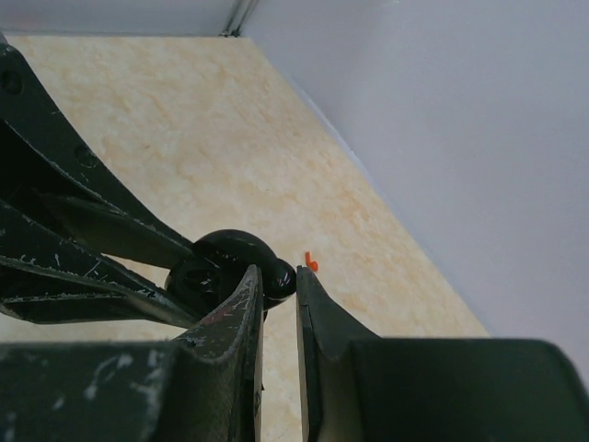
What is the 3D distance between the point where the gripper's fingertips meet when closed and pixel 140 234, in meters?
0.065

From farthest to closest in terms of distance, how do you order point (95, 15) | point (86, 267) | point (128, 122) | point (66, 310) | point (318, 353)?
point (95, 15), point (128, 122), point (66, 310), point (86, 267), point (318, 353)

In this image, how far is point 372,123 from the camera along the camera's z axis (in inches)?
27.89

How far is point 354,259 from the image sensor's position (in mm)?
603

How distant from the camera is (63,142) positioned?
13.2 centimetres

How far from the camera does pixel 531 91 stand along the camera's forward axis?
20.82 inches

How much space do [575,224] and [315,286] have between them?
61.5 centimetres

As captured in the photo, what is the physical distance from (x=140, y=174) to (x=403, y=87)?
0.470 m

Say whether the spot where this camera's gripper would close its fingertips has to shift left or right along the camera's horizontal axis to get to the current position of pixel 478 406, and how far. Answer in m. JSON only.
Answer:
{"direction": "right", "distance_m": 0.019}

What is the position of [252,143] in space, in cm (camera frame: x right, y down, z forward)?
(-7.1, -13.7, 61.5)

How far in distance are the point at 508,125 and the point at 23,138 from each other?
2.065 ft

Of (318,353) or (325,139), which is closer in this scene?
(318,353)

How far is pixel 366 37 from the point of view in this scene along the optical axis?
652 mm

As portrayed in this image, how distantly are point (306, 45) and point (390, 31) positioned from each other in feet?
0.602

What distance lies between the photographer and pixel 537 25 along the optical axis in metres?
0.497

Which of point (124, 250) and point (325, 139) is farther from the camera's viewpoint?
point (325, 139)

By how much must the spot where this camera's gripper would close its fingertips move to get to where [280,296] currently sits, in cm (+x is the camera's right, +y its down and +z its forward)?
(-0.2, 1.1, 0.4)

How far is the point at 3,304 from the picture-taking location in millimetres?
143

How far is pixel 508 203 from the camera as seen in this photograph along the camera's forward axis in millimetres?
606

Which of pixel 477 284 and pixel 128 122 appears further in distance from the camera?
pixel 477 284

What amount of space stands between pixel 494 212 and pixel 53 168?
0.660m

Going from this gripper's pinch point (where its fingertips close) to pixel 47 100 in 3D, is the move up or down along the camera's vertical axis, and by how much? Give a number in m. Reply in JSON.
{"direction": "up", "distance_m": 0.064}

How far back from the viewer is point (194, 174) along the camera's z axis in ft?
1.684

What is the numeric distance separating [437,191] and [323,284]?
305mm

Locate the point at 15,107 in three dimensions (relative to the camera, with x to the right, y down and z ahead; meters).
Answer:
(-0.092, -0.038, 0.117)

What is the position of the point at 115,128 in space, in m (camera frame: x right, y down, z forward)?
(-0.240, -0.128, 0.481)

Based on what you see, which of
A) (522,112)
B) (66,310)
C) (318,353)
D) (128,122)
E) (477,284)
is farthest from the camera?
(477,284)
